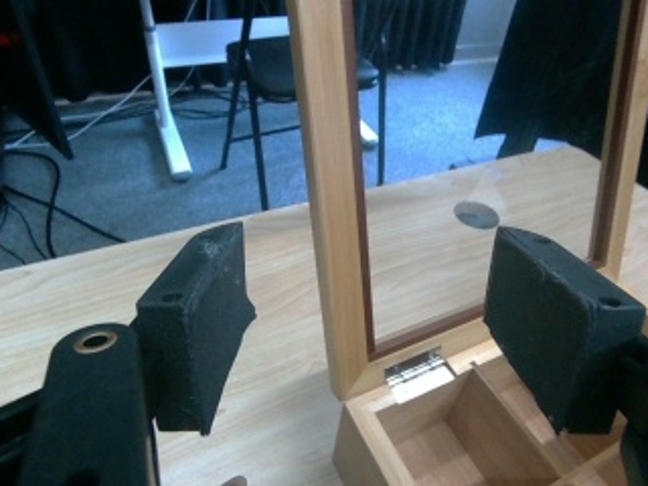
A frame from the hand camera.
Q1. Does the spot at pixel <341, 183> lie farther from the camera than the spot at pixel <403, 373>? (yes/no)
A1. no

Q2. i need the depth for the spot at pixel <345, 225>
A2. approximately 198 millimeters

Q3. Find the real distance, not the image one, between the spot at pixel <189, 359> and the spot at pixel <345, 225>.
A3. approximately 132 millimeters

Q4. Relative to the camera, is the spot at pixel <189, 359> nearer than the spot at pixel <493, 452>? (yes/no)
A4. yes

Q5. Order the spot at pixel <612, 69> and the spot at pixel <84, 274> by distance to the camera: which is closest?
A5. the spot at pixel <612, 69>

